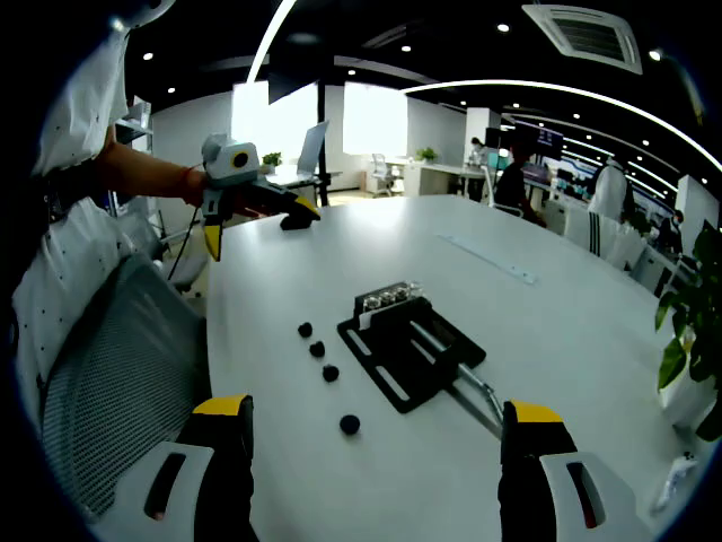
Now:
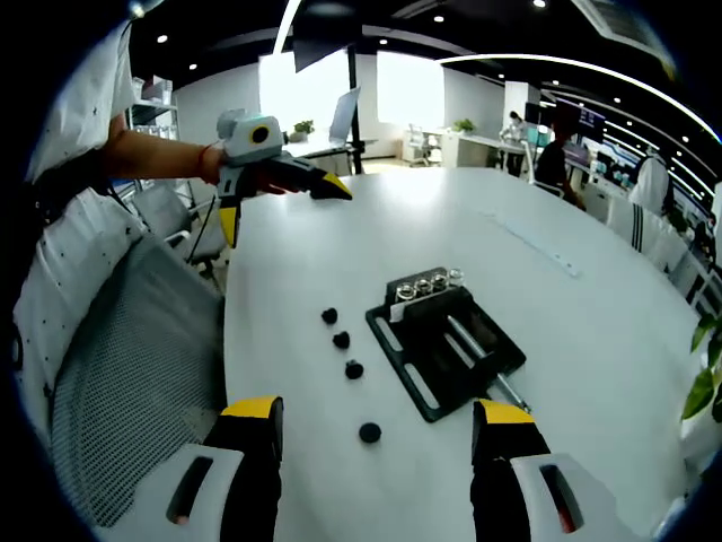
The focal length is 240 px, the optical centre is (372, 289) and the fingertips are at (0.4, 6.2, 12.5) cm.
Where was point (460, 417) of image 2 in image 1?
[430, 407]
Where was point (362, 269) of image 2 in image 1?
[332, 286]
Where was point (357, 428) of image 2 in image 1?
[337, 420]
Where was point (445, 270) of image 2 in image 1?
[405, 284]
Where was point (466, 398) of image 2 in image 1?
[435, 391]
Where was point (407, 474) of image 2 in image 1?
[386, 460]
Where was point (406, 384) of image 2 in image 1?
[378, 382]
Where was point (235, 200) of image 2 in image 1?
[218, 219]
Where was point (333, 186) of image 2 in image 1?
[304, 209]
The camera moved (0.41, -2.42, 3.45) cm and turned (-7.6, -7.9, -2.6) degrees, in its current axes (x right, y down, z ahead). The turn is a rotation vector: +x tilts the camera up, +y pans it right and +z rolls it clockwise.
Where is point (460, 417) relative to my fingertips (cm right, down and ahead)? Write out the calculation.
Same point in image 1: (430, 407)
Lens distortion: too large to triangulate
Depth by eye ≈ 19.0 cm
Right of the camera ≈ 8.2 cm
Down from the camera ≈ 11.8 cm
Offset = (right, down, depth) − fingertips = (8.2, 11.8, 19.0) − (0.4, 6.2, 12.5) = (7.8, 5.6, 6.5) cm
Between the fingers? no
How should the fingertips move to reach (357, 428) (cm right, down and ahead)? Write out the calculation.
Same point in image 1: (337, 420)
Lens distortion: large, but it has little effect on this depth
Without the rotation = (337, 420) rotated by (7.6, 7.9, 2.6) degrees = (367, 379)
Parallax in y = 379 − 428 = -49 px
Pixels from centre = 379 − 289 = 90 px
Depth = (focal length × move down − pixels from centre × move ahead) ÷ parallax = (240 × (-2.42) − 90 × 3.45) ÷ (-49) = (-580.8 − 310.5) ÷ (-49) = -891.3 ÷ (-49) = 18.2 cm
Right of the camera ≈ -1.3 cm
Down from the camera ≈ 11.9 cm
Offset = (right, down, depth) − fingertips = (-1.3, 11.9, 18.2) − (0.4, 6.2, 12.5) = (-1.7, 5.7, 5.7) cm
Between the fingers? no
